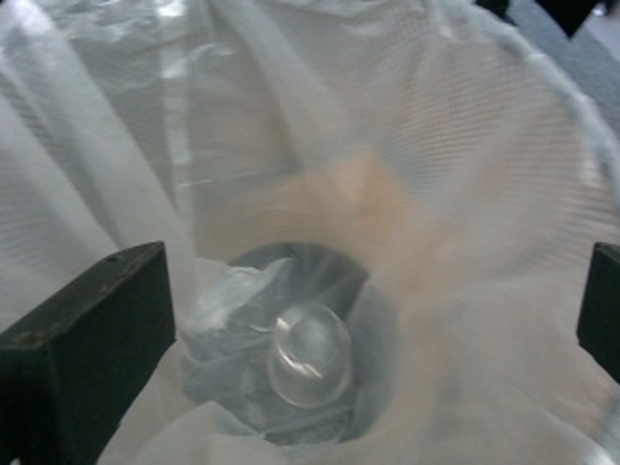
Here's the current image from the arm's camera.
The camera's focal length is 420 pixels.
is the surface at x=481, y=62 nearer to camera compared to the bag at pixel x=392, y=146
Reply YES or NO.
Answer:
YES.
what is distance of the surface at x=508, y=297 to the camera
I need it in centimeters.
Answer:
17.3 cm.
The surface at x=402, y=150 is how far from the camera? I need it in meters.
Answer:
0.246 m.
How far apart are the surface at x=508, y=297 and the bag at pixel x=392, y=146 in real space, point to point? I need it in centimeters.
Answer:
11.5 cm.
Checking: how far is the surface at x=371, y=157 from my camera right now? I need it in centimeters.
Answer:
26.5 cm.
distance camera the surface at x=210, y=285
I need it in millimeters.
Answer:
374 mm.
